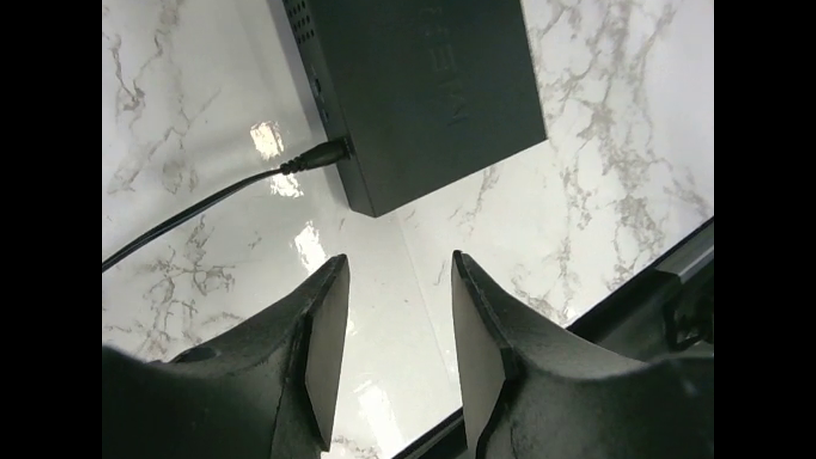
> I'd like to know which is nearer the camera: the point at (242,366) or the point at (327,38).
The point at (242,366)
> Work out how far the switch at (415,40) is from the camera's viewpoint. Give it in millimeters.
181 mm
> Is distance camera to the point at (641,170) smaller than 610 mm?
Yes
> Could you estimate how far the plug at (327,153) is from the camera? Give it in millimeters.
178 mm
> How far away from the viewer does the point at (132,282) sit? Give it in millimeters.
167 mm
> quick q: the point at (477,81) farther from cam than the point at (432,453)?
No
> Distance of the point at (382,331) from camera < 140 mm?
No
